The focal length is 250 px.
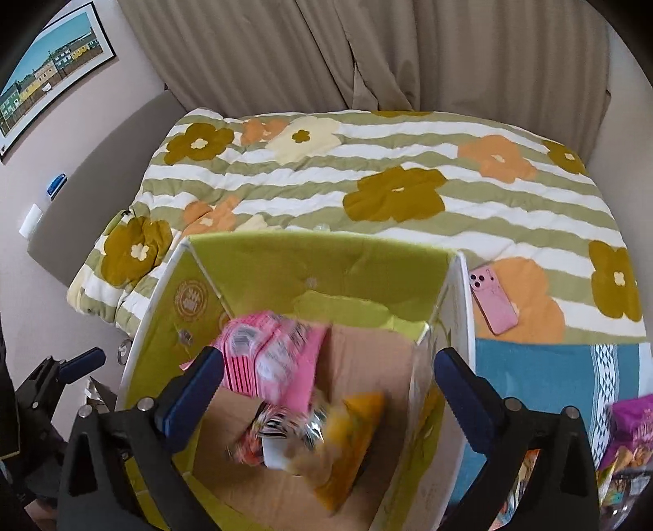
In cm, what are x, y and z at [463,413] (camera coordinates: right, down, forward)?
(5.5, 5.4, 7.8)

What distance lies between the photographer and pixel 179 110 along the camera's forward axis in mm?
946

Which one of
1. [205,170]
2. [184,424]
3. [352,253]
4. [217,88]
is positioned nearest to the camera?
[184,424]

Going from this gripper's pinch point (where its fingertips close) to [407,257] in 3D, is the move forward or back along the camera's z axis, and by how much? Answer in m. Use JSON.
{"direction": "forward", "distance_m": 0.046}

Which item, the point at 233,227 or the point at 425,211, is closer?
the point at 425,211

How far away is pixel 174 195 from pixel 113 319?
48.5 cm

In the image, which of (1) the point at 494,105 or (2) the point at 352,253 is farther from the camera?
(1) the point at 494,105

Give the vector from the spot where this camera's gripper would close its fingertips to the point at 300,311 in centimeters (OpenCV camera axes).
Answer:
(-2.7, -0.1, 13.3)

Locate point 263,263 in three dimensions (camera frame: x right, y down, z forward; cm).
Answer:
(-5.7, -1.4, 22.4)

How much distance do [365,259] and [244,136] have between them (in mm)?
993

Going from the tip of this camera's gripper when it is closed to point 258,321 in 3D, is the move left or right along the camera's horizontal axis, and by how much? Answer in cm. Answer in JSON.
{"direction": "left", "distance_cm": 5.8}

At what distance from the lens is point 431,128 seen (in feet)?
2.350

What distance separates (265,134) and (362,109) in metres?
0.439

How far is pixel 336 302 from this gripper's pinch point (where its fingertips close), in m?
0.111

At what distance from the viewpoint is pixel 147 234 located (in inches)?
27.11

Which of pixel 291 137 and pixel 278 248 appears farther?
pixel 291 137

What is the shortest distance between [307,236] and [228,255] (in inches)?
3.41

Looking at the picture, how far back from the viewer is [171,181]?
0.750m

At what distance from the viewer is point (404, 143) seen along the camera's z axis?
711mm

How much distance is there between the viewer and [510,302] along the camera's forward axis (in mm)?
419

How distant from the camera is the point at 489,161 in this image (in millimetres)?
601

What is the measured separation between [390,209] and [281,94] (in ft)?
3.020

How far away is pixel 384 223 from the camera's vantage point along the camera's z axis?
0.562 metres

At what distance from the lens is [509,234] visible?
1.582ft

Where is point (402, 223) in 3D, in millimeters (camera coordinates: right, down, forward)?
(179, -128, 552)

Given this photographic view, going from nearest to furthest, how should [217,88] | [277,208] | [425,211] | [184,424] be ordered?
1. [184,424]
2. [425,211]
3. [277,208]
4. [217,88]

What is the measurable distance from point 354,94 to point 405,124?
12.41 inches
